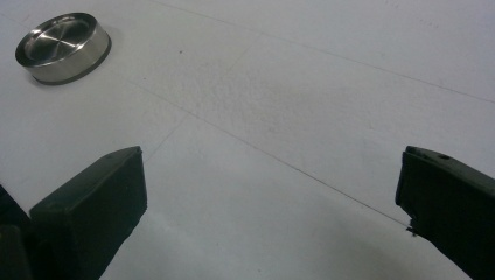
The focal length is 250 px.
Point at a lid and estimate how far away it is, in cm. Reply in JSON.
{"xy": [63, 47], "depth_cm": 20.9}
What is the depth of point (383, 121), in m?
0.152
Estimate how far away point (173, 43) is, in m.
0.220
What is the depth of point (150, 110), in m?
0.184
